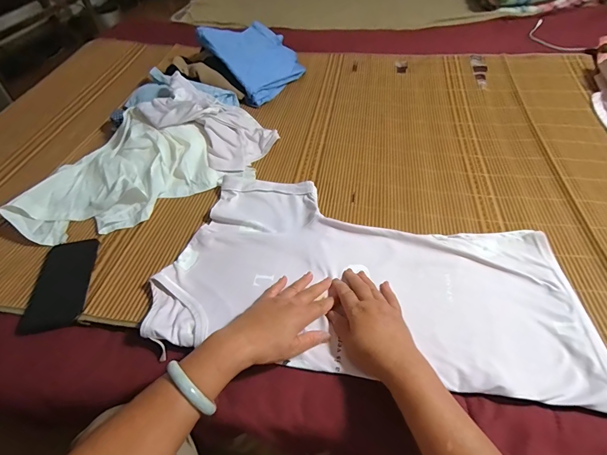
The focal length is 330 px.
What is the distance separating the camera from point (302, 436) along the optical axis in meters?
0.403

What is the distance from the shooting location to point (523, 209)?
0.625m

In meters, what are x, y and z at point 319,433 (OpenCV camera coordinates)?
(0.020, 0.250, 0.401)

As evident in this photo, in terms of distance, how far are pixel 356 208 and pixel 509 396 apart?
0.365m

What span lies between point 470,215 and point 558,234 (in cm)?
14.3

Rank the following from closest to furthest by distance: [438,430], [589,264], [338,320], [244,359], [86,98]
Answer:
[438,430]
[244,359]
[338,320]
[589,264]
[86,98]

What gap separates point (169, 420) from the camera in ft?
1.109

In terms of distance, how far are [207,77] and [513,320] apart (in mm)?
852

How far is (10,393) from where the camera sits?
0.475 m

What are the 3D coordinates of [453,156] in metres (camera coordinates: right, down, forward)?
(0.334, -0.160, 0.738)

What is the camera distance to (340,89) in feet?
3.110

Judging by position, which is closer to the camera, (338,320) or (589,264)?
(338,320)

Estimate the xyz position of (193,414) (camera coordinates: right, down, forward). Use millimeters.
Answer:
(-116, 199, 351)

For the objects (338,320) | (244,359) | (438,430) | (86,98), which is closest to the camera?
(438,430)

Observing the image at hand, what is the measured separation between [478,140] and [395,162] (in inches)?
8.83

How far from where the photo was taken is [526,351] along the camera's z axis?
1.439ft

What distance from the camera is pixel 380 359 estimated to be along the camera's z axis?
1.272 ft

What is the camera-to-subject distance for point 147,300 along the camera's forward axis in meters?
0.501

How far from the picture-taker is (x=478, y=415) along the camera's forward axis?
40.1 centimetres

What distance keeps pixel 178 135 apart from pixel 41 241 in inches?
12.21

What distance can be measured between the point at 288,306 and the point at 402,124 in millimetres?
594

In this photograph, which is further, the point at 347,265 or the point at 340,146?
the point at 340,146

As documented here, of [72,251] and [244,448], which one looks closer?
[244,448]
